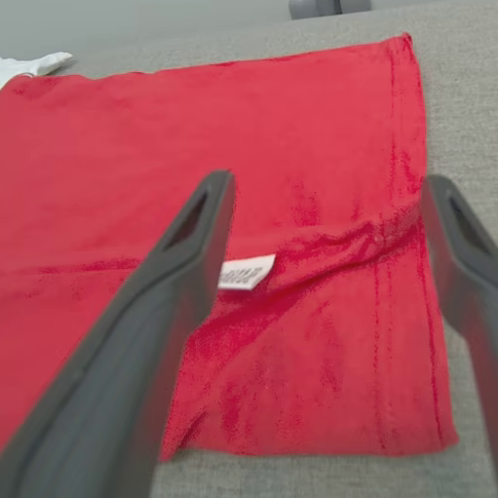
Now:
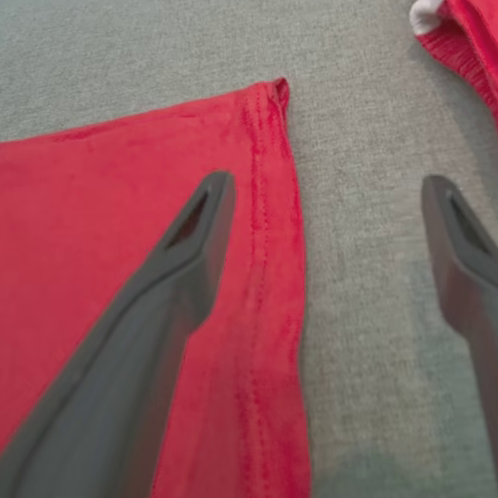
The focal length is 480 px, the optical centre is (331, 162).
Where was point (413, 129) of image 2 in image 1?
out of view
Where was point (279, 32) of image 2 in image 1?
[461, 91]
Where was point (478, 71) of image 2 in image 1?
out of view
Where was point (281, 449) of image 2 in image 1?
out of view
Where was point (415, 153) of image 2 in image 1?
out of view
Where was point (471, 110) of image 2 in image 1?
out of view
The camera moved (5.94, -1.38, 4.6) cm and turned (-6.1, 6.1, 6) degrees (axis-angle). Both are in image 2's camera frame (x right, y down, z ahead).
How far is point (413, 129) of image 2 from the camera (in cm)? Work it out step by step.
Match in image 1: out of view, so can't triangulate
Depth by eye ~ 16.6 cm
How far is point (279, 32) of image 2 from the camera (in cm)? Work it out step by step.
Match in image 1: (461, 91)
Lens distortion: small
Without the rotation = (461, 91) rotated by (6.1, -6.1, -6) degrees = (399, 29)
Disparity in x = 399 - 279 = 120 px
Pixels from centre = 399 - 331 = 68 px
Depth = (focal length * move right - pixels from centre * move ahead) / disparity = (480 * 5.94 - 68 * 4.6) / 120 = (2851.2 - 312.8) / 120 = 2538.4 / 120 = 21.2 cm
